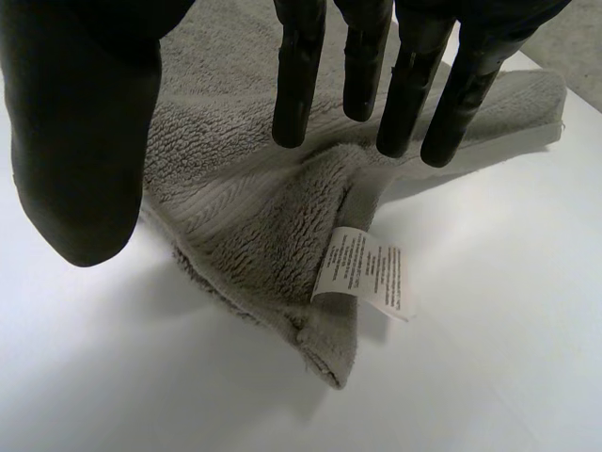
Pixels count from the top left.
What's the z-distance of the point at <428, 438> from the camera (cm)? No need to be exact. Number only. Answer: 22
Find the real distance, not the image one, between the point at <93, 398> and the point at <428, 438>. (Unit: cm) No need to be exact. Number only. Answer: 20
Tell me how far into the scene the point at <93, 398> sits, measured from the camera. (Unit: cm) No need to be exact. Number only. Answer: 20
Identify the one closer to the camera: the point at <71, 319> or the point at <480, 329>. Answer: point at <71, 319>
